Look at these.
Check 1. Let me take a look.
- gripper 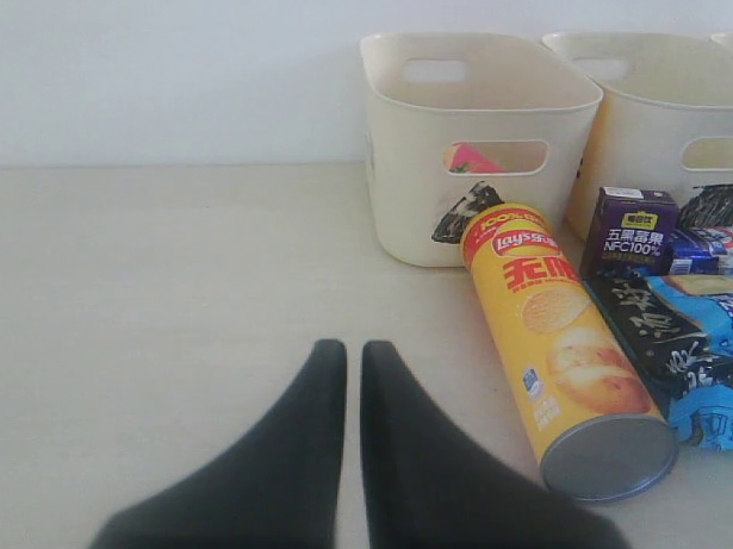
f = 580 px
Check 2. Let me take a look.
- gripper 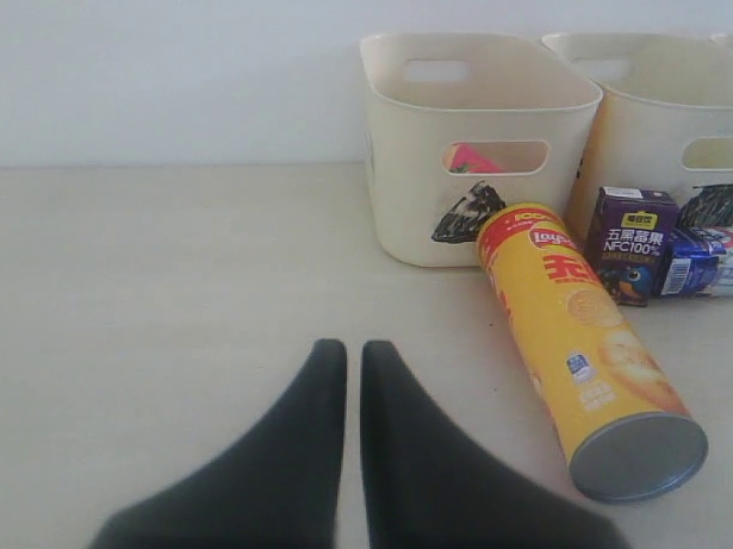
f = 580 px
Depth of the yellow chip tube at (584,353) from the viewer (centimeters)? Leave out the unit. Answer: 32.0
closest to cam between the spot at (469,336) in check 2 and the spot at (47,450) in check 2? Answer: spot at (47,450) in check 2
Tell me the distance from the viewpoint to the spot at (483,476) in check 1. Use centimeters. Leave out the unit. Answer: 7.4
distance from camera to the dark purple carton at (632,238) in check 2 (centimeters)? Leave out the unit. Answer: 43.4
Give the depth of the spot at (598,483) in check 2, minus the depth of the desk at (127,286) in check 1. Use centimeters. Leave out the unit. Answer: -16.2
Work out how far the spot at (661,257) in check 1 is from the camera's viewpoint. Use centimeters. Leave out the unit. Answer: 44.4
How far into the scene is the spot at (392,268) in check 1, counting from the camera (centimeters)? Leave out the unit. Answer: 50.0
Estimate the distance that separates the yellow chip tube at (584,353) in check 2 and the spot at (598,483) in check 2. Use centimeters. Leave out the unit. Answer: 6.6
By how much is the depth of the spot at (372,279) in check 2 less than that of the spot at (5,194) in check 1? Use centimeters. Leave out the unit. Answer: 11.6
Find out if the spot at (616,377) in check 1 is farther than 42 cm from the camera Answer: no
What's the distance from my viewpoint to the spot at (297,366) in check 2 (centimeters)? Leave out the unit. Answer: 40.0
